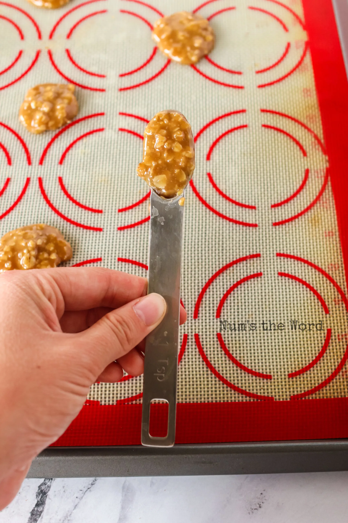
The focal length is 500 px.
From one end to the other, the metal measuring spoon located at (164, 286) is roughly 14 centimetres.
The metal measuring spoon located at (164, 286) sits 20 centimetres from the camera.
